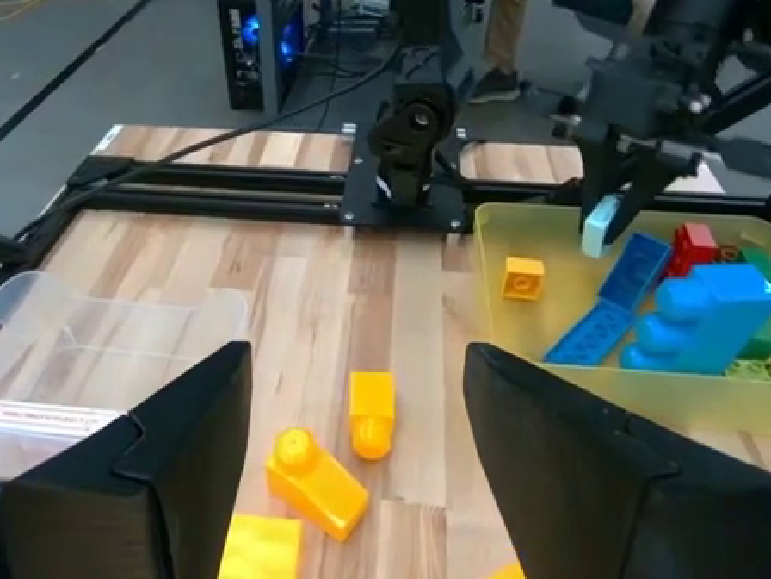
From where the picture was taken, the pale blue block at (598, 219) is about 43.2 centimetres away.
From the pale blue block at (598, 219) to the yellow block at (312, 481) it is 29.3 centimetres.
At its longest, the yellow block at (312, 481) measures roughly 7.0 centimetres.
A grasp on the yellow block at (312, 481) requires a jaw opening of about 4.1 centimetres.
